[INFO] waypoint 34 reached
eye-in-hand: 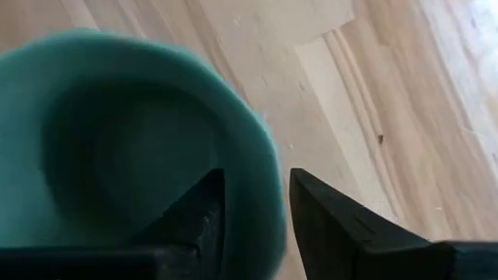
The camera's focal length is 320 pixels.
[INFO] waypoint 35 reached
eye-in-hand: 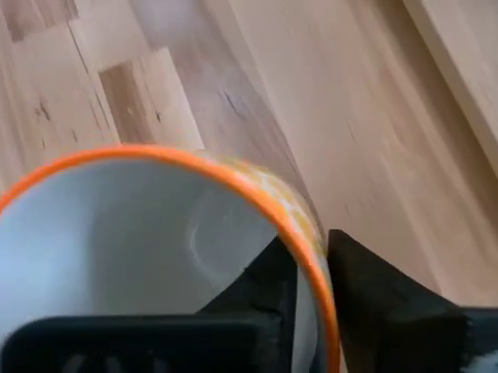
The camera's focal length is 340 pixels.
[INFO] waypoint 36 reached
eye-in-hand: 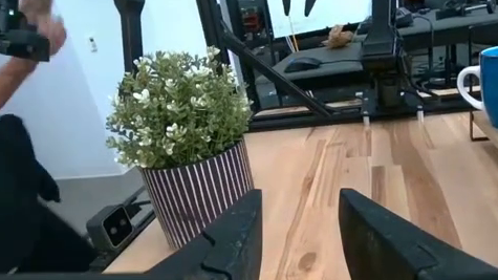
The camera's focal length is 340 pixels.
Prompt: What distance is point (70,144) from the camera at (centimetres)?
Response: 276

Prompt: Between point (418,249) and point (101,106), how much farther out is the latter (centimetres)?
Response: 250

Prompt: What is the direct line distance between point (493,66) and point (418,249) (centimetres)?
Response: 47

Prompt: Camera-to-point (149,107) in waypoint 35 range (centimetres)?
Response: 20

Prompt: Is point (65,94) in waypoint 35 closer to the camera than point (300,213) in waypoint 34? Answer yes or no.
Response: no

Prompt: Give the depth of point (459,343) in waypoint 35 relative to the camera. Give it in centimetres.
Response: 4

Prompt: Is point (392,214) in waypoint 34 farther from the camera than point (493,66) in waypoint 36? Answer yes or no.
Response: no

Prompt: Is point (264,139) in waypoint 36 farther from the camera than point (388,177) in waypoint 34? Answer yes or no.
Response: yes

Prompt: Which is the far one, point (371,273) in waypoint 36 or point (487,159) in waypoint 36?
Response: point (487,159) in waypoint 36

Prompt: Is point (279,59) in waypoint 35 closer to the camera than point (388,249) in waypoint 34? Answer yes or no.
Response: no

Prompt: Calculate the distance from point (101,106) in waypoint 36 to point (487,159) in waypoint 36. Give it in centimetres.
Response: 255

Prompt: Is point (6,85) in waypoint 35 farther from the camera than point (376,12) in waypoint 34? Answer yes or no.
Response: yes

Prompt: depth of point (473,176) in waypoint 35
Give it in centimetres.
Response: 17

